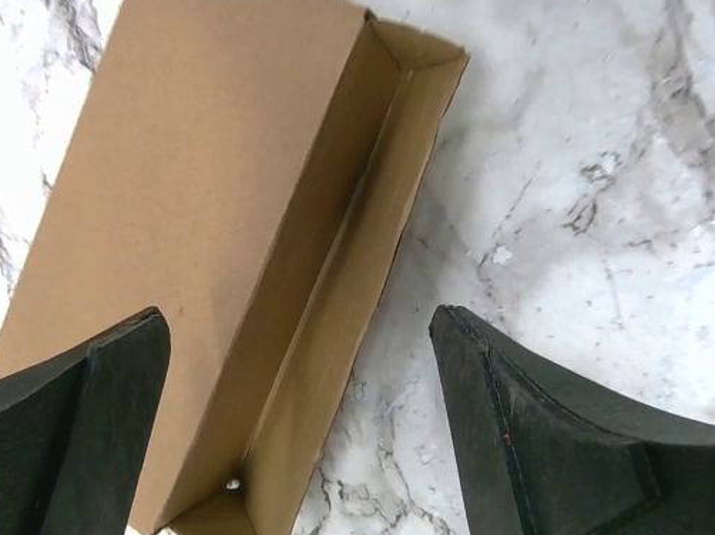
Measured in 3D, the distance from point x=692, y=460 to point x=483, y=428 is 6 cm.
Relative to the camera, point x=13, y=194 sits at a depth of 27 cm.
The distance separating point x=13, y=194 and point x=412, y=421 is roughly 22 cm.
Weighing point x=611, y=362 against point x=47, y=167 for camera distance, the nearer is point x=611, y=362.
